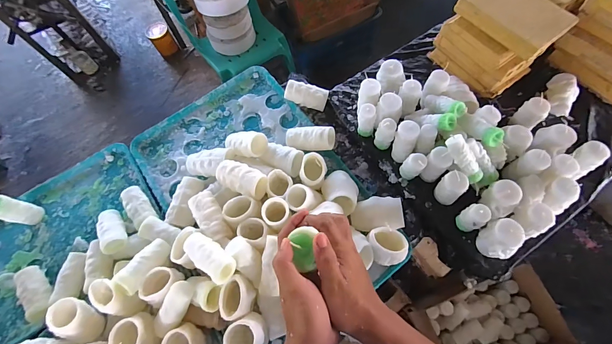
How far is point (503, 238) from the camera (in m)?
0.604
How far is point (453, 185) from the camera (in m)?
0.664
